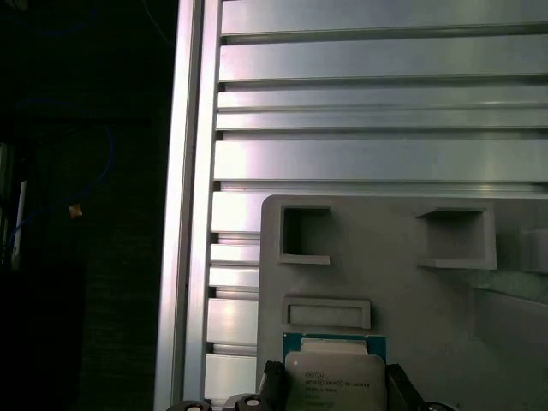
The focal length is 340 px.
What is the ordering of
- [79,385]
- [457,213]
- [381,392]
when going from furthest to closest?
[79,385] > [457,213] > [381,392]

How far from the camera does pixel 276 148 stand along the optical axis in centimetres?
25.1

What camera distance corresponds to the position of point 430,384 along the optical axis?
0.762 ft

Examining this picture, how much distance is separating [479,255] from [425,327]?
0.203 feet

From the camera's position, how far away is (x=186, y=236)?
0.824 ft

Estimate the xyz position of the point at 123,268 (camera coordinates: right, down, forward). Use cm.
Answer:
(-51.3, 19.8, 115.3)

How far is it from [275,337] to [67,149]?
125.4cm

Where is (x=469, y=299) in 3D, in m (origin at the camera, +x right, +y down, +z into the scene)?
(0.136, 0.062, 0.235)

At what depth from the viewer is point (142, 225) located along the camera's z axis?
3.813 ft

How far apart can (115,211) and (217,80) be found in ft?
3.431

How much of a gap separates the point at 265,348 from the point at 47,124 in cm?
134.0

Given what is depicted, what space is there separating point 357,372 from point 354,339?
0.061 feet

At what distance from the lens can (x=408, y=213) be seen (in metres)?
0.238

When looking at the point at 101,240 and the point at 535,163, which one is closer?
the point at 535,163

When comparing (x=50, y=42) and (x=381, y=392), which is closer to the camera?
(x=381, y=392)

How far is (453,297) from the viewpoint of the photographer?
23.5 centimetres

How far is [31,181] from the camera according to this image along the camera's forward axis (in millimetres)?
1188

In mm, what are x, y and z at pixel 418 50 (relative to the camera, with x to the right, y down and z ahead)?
(107, -119, 250)

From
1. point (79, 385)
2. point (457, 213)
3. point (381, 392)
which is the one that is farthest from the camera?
point (79, 385)

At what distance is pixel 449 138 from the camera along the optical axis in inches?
9.73

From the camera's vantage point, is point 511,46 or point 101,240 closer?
point 511,46

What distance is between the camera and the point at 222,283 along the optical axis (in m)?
0.246

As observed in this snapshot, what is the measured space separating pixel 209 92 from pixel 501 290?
0.256m
